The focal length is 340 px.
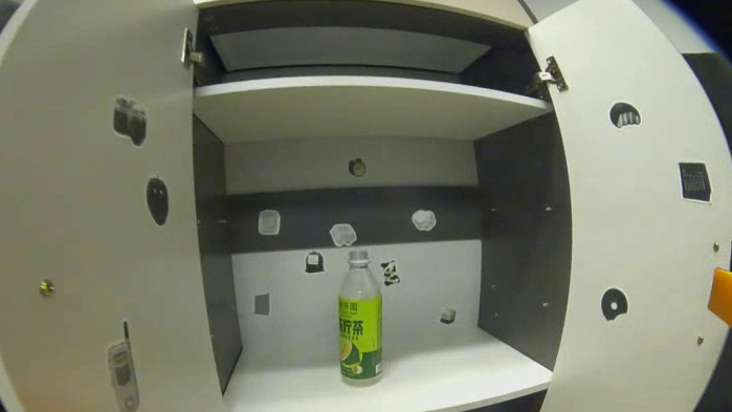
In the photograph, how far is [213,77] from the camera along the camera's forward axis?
433 millimetres

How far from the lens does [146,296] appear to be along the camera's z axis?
172mm

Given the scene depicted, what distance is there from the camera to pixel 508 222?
1.863 feet

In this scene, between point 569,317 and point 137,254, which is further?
point 569,317

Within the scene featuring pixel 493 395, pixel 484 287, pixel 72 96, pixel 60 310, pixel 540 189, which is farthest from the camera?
pixel 484 287

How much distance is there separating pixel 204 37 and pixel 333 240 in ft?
1.452

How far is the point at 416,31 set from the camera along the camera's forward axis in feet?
1.595

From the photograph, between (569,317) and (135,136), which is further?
(569,317)

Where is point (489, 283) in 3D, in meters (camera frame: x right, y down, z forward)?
(0.250, 0.159, 0.618)

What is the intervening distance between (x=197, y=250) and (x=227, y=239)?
24.7 centimetres

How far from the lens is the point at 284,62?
58.0 cm

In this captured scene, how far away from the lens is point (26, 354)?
0.197 ft

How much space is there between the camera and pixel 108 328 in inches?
4.78

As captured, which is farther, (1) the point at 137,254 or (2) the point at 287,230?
(2) the point at 287,230

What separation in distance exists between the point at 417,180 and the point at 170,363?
55.0cm

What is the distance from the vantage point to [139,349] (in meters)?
0.147

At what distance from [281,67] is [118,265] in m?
0.573

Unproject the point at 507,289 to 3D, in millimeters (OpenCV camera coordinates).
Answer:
(263, 155, 556)

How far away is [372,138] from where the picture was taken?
25.18 inches

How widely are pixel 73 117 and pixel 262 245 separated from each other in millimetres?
472

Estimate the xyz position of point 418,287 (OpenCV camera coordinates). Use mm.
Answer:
(104, 173, 622)

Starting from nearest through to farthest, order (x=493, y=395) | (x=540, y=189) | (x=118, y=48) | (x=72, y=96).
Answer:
1. (x=72, y=96)
2. (x=118, y=48)
3. (x=493, y=395)
4. (x=540, y=189)

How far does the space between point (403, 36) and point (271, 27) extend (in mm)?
213
